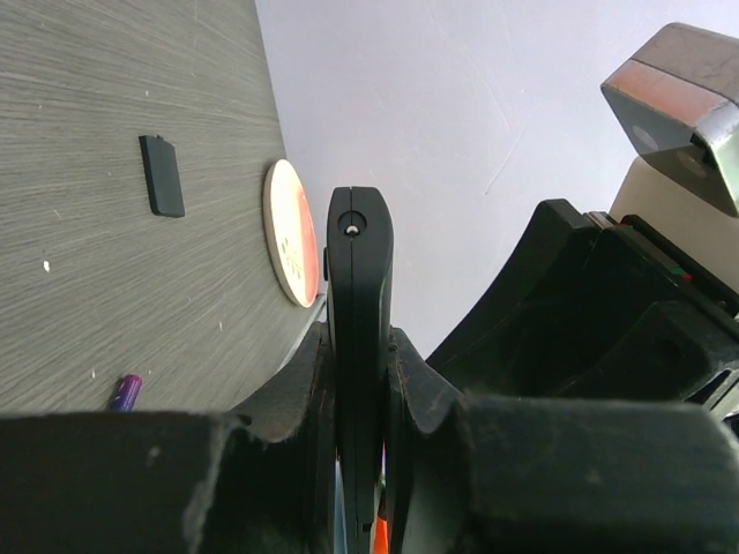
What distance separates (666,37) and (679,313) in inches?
2.83

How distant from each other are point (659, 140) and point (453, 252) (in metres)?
0.653

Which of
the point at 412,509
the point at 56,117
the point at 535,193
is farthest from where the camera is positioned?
the point at 535,193

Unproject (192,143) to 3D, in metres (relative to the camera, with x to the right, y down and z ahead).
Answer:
(-0.155, -0.118, 0.392)

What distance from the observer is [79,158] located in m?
0.253

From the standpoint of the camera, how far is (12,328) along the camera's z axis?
197mm

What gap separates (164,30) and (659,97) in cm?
39.2

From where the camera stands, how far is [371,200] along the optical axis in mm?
93

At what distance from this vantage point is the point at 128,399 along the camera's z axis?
252 mm

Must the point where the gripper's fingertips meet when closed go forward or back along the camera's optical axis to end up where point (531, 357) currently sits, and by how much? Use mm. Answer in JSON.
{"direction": "forward", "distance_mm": 30}

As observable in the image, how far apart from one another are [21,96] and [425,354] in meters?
0.704

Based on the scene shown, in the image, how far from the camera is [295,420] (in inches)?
2.81

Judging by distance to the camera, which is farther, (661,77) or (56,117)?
(56,117)

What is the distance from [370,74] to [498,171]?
0.253 m

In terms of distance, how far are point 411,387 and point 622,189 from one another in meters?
0.120

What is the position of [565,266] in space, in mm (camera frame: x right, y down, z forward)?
(68, -5, 157)

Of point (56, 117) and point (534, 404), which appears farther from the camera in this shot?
point (56, 117)

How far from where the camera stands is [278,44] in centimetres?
68.7

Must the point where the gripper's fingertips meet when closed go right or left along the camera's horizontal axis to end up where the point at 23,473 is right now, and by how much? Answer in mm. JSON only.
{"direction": "left", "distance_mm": 21}

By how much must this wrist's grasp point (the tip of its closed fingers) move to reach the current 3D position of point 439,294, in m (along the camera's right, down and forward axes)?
(0.124, 0.009, 0.646)

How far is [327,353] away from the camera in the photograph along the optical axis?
0.112 m

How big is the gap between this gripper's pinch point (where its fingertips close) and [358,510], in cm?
5.4

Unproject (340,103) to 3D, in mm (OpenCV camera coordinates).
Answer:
(-48, -277, 710)

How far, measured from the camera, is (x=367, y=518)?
0.112 m

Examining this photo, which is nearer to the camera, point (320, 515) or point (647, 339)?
point (320, 515)

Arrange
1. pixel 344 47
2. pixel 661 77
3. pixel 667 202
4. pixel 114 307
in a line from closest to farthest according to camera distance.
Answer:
pixel 661 77 → pixel 667 202 → pixel 114 307 → pixel 344 47

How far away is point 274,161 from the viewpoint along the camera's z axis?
63.0 centimetres
